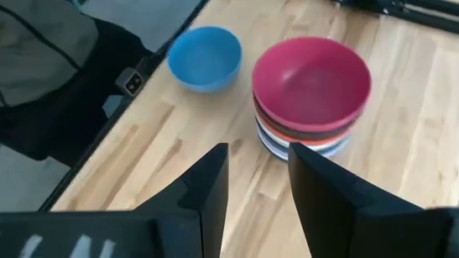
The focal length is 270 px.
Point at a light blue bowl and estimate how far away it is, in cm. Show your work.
Pixel: (206, 51)
Edges: (168, 59), (241, 59)
Size in pixels = 241 - 168 = 73 px
True size ≈ 14.9 cm
Depth = focal length · true size / size in pixels = 270 · 14.9 / 73 = 55.1 cm
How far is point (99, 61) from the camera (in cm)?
90.1
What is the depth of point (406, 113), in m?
0.528
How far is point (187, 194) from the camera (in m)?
0.065
